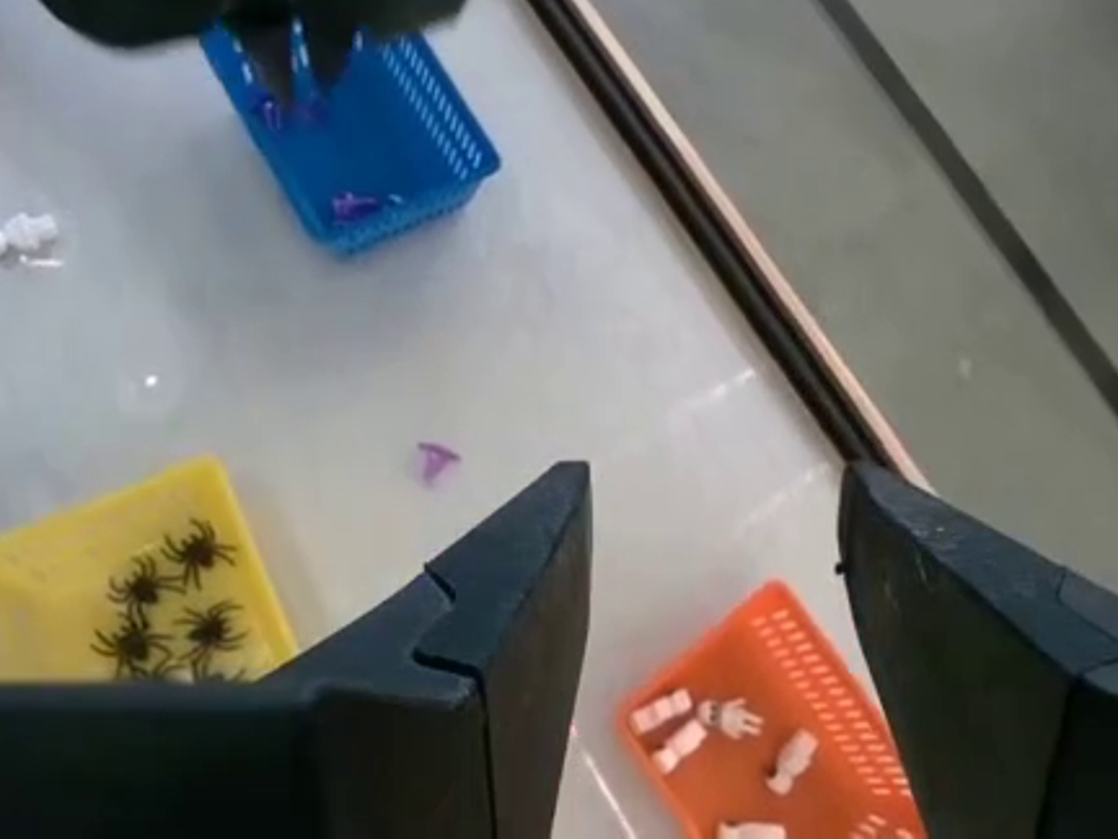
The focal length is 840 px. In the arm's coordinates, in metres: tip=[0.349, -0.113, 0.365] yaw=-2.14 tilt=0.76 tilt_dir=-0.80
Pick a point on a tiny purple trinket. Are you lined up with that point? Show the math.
Tiny purple trinket: at (436, 454)
Where the gripper would land if it went straight down: (526, 654)
Gap right in the image ≈ -0.056 m
Gap up in the image ≈ 0.104 m
Image right, in the arm's axes = (cos(yaw), sin(yaw)) = (cos(-2.14), sin(-2.14)) = (-0.539, -0.842)
Image up, in the arm's axes = (-sin(yaw), cos(yaw)) = (0.842, -0.539)
Move = gap right × image right + gap up × image up = -0.056 × (-0.539, -0.842) + 0.104 × (0.842, -0.539) = (0.118, -0.009) m
Target = tip + move = (0.349, -0.113) + (0.118, -0.009) = (0.467, -0.122) m
Distance to move = √(0.118² + (-0.009)²) = 0.118 m
Lined up (within 0.02 m)? 0.118 ≥ 0.02, so no
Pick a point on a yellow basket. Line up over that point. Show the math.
Yellow basket: at (27, 581)
Where the gripper would land if it went straight down: (526, 654)
Gap right in the image ≈ -0.232 m
Gap up in the image ≈ 0.026 m
Image right, in the arm's axes = (cos(yaw), sin(yaw)) = (cos(-2.14), sin(-2.14)) = (-0.539, -0.842)
Image up, in the arm's axes = (-sin(yaw), cos(yaw)) = (0.842, -0.539)
Move = gap right × image right + gap up × image up = -0.232 × (-0.539, -0.842) + 0.026 × (0.842, -0.539) = (0.147, 0.181) m
Target = tip + move = (0.349, -0.113) + (0.147, 0.181) = (0.496, 0.068) m
Distance to move = √(0.147² + 0.181²) = 0.233 m
Lined up before the move (within 0.02 m)? 0.233 ≥ 0.02, so no
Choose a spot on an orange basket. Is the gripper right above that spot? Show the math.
Orange basket: at (769, 661)
Where the gripper would land if it went straight down: (526, 654)
Gap right in the image ≈ 0.136 m
Gap up in the image ≈ -0.003 m
Image right, in the arm's axes = (cos(yaw), sin(yaw)) = (cos(-2.14), sin(-2.14)) = (-0.539, -0.842)
Image up, in the arm's axes = (-sin(yaw), cos(yaw)) = (0.842, -0.539)
Move = gap right × image right + gap up × image up = 0.136 × (-0.539, -0.842) + (-0.003) × (0.842, -0.539) = (-0.076, -0.113) m
Target = tip + move = (0.349, -0.113) + (-0.076, -0.113) = (0.273, -0.226) m
Distance to move = √((-0.076)² + (-0.113)²) = 0.136 m
Lined up (within 0.02 m)? 0.136 ≥ 0.02, so no
